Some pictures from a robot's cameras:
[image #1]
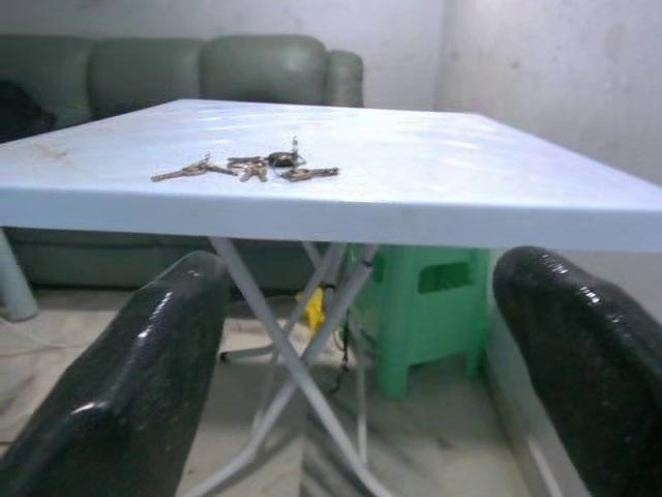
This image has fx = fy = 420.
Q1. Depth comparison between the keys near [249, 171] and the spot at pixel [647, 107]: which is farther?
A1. spot at pixel [647, 107]

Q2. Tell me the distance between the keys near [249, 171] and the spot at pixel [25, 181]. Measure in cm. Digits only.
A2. 21.3

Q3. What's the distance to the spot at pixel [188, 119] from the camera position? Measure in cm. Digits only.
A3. 79.5

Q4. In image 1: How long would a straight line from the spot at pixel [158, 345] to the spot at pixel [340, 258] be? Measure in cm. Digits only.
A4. 96.1

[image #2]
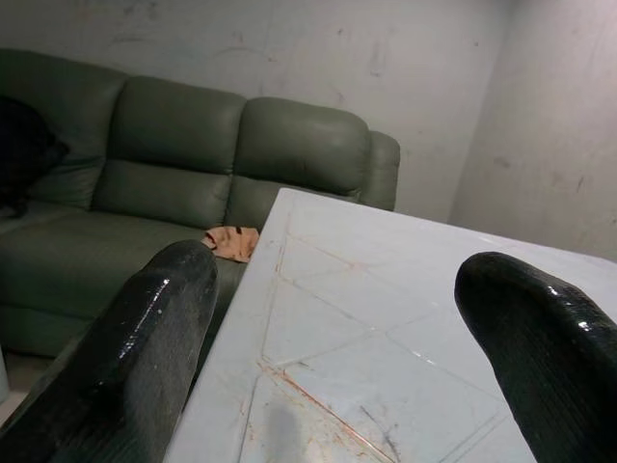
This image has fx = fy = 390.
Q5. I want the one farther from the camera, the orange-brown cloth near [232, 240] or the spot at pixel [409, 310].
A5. orange-brown cloth near [232, 240]

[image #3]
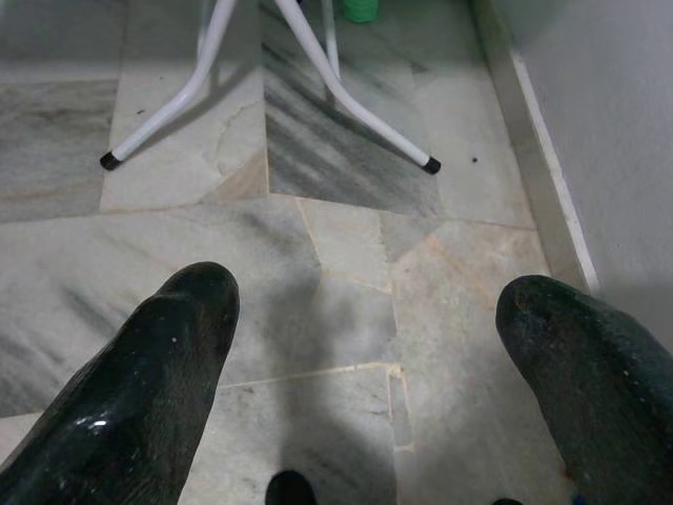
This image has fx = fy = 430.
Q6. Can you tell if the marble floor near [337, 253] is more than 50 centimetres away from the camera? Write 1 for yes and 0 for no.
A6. 1

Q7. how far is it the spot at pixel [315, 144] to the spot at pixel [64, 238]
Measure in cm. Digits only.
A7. 48.3

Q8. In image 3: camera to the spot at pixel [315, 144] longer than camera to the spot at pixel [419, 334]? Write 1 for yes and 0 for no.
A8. 1

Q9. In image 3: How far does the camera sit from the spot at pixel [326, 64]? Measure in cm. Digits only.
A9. 67.9

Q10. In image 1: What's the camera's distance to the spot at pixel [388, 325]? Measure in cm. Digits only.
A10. 108.4

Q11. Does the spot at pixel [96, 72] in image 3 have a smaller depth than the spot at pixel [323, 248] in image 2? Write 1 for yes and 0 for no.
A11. 0

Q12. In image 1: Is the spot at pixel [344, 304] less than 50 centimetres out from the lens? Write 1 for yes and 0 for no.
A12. 0

